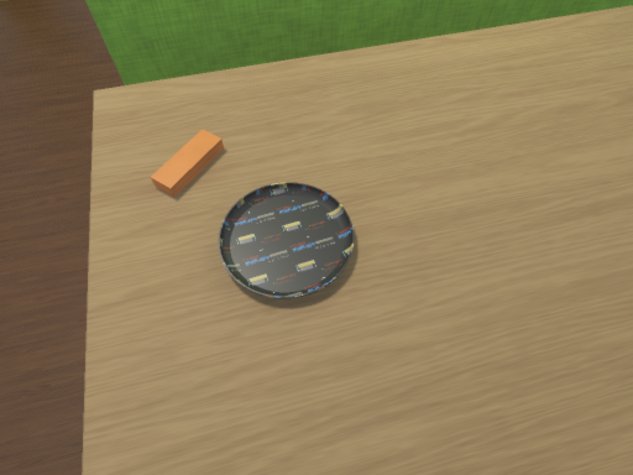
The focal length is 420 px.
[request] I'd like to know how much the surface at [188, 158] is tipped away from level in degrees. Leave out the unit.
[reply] 1
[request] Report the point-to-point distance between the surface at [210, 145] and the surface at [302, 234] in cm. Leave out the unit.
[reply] 16.2
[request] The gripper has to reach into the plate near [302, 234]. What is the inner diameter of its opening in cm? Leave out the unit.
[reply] 13.8
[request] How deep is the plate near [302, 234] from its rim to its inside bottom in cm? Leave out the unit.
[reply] 1.1
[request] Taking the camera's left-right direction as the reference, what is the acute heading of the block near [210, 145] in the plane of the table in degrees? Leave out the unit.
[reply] 58
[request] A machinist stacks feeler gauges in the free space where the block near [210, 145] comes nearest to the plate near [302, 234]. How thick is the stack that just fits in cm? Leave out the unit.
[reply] 7.2
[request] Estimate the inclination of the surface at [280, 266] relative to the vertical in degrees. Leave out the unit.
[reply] 90
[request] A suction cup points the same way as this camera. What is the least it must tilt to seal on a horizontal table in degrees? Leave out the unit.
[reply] 32
